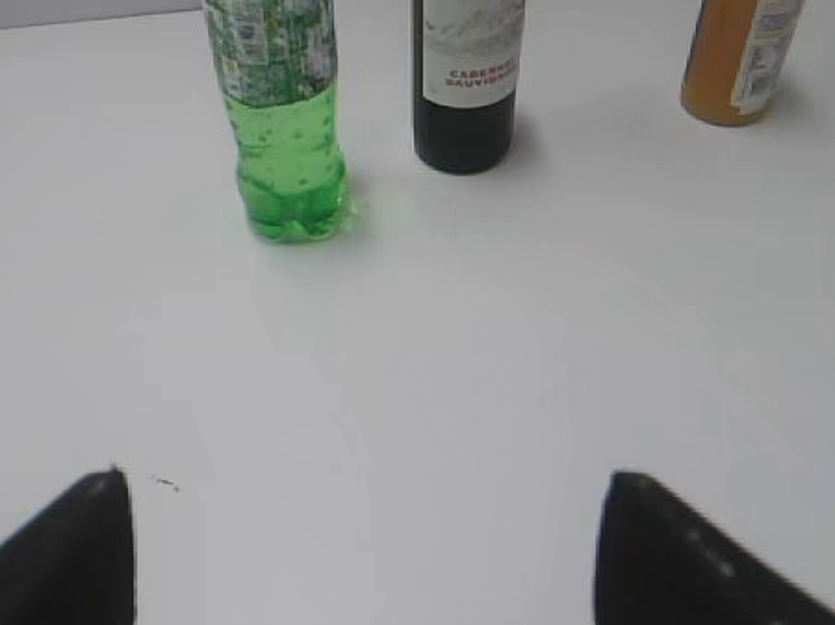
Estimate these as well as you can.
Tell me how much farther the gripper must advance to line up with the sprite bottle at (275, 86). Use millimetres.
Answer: approximately 336 millimetres
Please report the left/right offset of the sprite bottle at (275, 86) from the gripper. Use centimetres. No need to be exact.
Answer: left 4 centimetres
